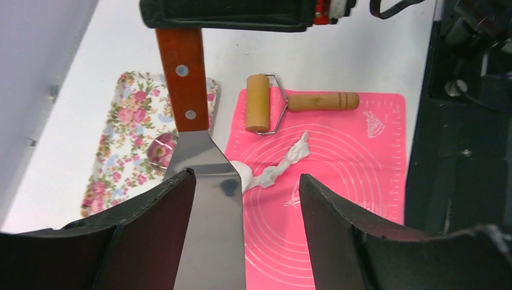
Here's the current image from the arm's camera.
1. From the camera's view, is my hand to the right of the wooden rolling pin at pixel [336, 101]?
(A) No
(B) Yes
(A)
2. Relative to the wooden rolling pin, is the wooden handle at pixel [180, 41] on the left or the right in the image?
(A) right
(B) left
(B)
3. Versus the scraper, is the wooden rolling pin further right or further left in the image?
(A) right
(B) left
(A)
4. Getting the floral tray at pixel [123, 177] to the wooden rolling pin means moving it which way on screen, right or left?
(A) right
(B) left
(A)
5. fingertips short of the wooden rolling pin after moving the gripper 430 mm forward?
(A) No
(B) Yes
(A)
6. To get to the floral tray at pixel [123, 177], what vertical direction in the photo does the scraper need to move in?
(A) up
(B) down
(A)
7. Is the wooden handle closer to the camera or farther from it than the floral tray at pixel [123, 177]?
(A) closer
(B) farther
(A)
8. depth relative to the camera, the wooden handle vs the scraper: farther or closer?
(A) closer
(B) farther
(A)
